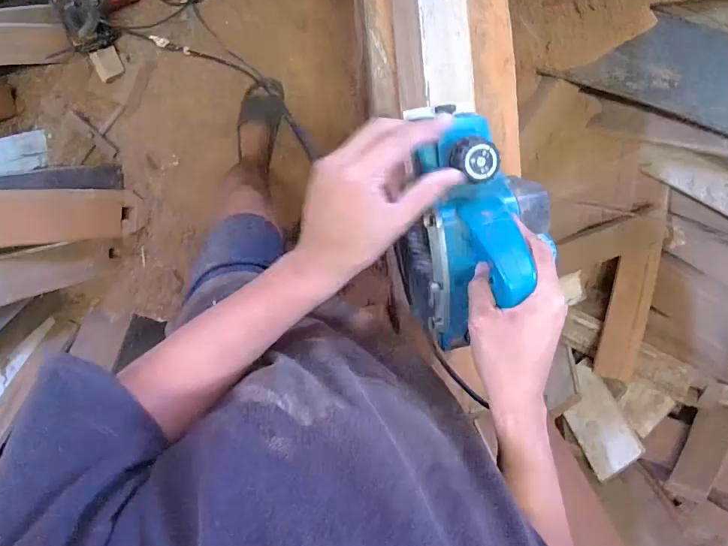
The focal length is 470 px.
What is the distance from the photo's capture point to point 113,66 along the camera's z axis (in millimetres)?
1021

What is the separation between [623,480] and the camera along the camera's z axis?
1.17 metres

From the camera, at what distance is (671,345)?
1214mm

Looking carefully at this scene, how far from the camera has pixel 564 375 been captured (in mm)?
1327

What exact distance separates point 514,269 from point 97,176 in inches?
47.76

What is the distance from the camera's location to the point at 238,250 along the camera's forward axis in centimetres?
70.0

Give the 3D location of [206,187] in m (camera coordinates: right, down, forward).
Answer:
(-0.436, -0.235, 1.217)

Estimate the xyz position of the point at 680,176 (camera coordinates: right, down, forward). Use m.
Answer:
(0.925, -0.294, 1.112)

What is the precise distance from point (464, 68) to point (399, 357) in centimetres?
30.8

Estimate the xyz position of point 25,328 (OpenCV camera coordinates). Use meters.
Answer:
(-1.074, 0.165, 1.168)

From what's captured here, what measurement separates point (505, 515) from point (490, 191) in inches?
10.96

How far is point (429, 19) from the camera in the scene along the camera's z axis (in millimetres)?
410

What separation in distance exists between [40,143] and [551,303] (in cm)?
137.8

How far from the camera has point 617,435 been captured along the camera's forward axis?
1.21m

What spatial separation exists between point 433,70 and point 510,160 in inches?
9.12

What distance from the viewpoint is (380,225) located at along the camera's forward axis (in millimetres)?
360

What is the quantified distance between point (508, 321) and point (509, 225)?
8.5 cm

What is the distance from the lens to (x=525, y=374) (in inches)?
13.85
